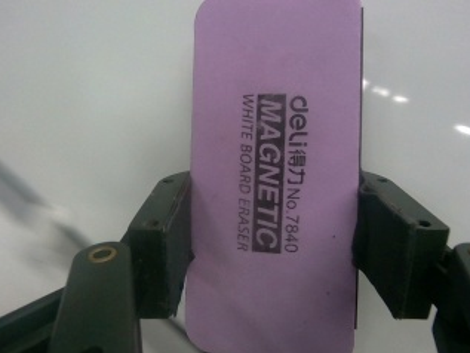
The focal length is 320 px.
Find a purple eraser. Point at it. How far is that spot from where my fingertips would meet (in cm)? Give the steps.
Where the fingertips would meet: pixel (268, 196), depth ≈ 11.2 cm
Purple eraser: pixel (272, 284), depth ≈ 9.0 cm
Ahead = object depth - fingertip depth = 9.0 - 11.2 = -2.2 cm
Right of the fingertips ≈ -0.1 cm
Down from the fingertips ≈ 2.3 cm
Straight-line distance = sqrt(ahead^2 + right^2 + down^2) = sqrt((-2.2)^2 + (-0.1)^2 + 2.3^2) = 3.2 cm
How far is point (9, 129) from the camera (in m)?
0.167
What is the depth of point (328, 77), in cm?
8.3
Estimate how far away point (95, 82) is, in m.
0.159
